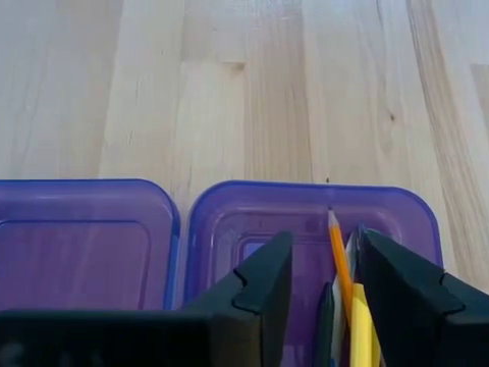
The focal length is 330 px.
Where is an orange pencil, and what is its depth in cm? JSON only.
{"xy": [333, 223], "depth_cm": 21.3}
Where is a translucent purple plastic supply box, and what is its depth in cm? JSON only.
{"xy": [68, 241], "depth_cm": 20.0}
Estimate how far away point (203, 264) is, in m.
0.20
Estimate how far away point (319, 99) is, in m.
0.25
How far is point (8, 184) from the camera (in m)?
0.19
